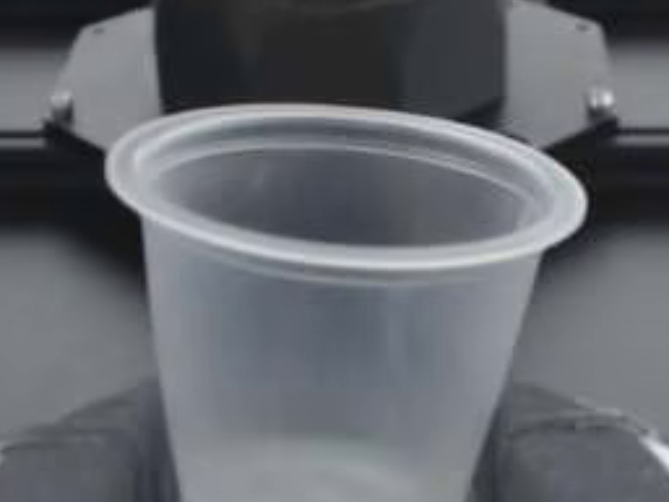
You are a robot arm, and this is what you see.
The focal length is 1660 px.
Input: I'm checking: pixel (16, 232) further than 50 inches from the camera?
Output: no
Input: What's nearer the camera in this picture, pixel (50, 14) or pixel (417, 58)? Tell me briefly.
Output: That's pixel (417, 58).
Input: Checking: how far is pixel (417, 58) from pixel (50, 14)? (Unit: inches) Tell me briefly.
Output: Around 9.2 inches.
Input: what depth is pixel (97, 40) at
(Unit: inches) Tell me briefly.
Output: About 25.1 inches.
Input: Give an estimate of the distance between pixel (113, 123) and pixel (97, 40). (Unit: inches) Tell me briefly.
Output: It's about 3.0 inches.
